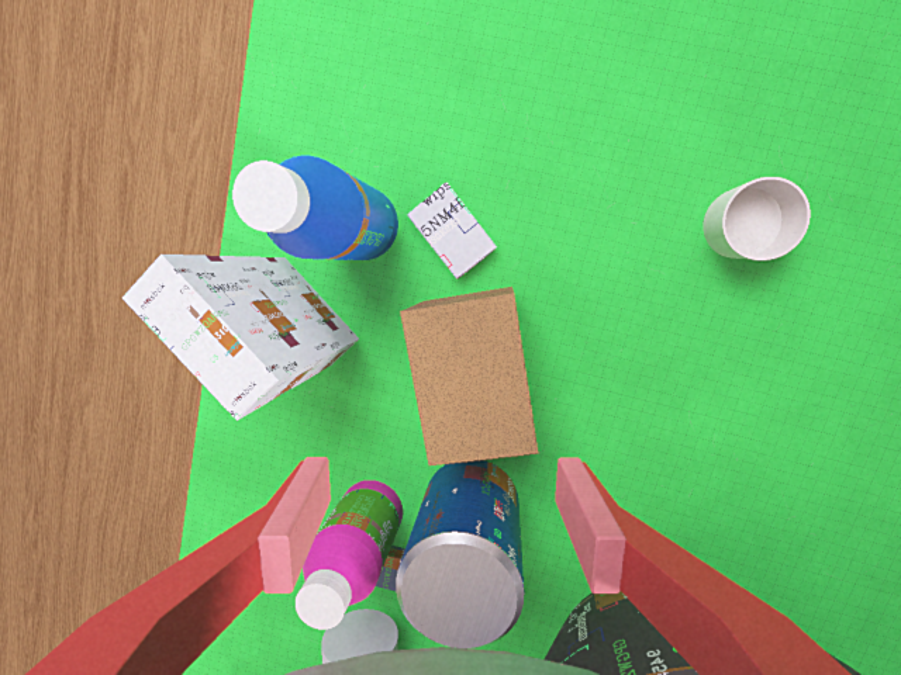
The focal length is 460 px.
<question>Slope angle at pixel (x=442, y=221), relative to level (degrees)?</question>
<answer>0</answer>
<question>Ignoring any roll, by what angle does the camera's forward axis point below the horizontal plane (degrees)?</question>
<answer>79</answer>
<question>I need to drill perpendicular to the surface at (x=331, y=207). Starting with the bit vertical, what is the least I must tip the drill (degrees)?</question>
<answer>64</answer>
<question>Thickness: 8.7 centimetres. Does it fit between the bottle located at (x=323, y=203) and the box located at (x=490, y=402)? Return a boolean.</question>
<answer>false</answer>
